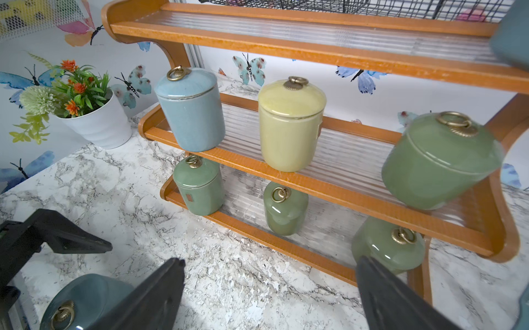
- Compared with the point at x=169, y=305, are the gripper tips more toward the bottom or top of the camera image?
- Top.
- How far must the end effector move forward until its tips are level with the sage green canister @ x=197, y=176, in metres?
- 0.203 metres.
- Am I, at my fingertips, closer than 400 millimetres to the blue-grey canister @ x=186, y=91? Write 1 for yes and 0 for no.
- 1
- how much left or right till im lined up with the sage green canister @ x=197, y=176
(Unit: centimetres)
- Left: 11.6 centimetres.
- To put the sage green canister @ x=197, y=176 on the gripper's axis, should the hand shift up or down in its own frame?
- Down.
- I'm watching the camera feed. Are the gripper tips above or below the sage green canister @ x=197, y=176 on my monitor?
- Below.
